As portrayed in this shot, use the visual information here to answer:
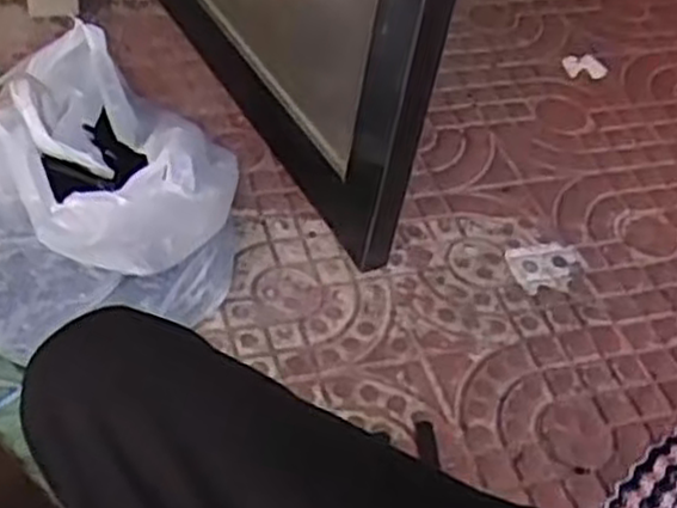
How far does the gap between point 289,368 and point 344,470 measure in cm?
53.6

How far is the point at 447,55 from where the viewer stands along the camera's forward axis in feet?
5.212

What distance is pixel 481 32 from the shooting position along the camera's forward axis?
5.436ft

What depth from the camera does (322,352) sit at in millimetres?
1029

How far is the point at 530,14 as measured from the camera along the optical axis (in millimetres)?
1780

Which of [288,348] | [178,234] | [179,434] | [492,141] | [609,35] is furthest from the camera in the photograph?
[609,35]

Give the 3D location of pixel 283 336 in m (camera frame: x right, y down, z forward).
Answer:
(-0.064, 0.096, 1.036)

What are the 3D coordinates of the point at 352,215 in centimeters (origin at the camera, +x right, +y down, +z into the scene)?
(1.8, -4.9, 114.0)

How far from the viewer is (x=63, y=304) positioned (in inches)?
35.41

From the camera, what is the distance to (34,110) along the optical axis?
3.121ft

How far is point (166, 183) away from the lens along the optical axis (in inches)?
33.04

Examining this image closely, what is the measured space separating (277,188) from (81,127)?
296mm

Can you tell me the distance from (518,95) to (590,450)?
0.703 meters

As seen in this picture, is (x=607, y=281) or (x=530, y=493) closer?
(x=530, y=493)

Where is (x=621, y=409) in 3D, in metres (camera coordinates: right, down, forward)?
(0.324, 0.178, 1.059)

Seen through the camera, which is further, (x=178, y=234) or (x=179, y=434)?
(x=178, y=234)

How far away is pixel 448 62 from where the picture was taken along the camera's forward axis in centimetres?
155.6

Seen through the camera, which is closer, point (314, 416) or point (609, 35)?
point (314, 416)

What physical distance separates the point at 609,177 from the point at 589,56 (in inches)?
14.69

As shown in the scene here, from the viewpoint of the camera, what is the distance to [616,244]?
127.7 cm

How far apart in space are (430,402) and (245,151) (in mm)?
451

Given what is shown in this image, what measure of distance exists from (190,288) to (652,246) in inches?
26.91

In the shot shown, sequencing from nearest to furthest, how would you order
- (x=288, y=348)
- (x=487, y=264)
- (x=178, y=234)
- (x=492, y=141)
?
(x=178, y=234) → (x=288, y=348) → (x=487, y=264) → (x=492, y=141)
